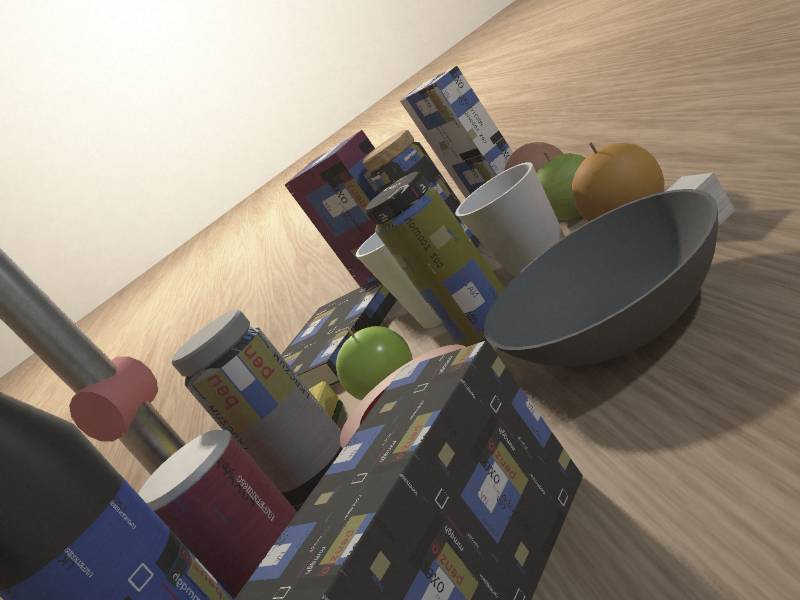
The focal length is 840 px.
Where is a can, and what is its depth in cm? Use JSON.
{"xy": [219, 506], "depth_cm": 50.6}
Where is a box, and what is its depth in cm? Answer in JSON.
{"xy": [458, 129], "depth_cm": 91.9}
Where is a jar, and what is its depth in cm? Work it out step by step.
Pixel: (436, 256)
Endpoints: (412, 281), (470, 239)
Span in pixels = sqrt((470 - 412)^2 + (281 - 239)^2) = 72 px
Actual span: about 5.8 cm
Depth = focal length * actual span / span in pixels = 840 * 5.8 / 72 = 67.7 cm
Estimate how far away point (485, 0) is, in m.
3.92
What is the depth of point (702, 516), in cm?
37.7
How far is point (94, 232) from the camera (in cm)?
381.3
